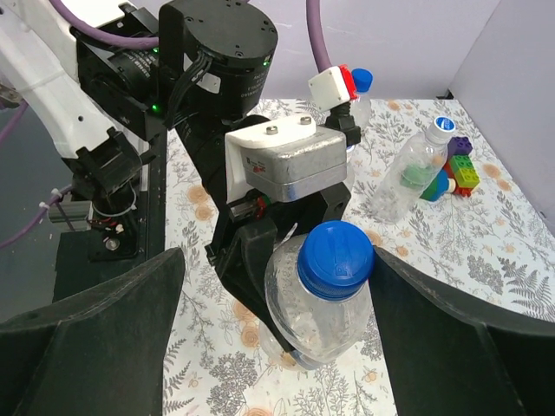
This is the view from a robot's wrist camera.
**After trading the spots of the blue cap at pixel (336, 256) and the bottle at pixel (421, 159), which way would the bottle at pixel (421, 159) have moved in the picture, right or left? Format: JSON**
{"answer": "left"}

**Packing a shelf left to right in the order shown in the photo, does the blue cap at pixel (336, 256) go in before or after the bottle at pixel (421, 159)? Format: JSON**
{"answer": "before"}

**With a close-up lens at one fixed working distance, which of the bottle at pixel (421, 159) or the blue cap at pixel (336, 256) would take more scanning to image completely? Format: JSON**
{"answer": "the bottle"}

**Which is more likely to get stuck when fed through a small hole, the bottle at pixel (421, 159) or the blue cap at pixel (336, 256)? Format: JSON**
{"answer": "the bottle"}

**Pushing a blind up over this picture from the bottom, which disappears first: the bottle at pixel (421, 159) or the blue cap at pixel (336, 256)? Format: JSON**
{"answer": "the blue cap"}

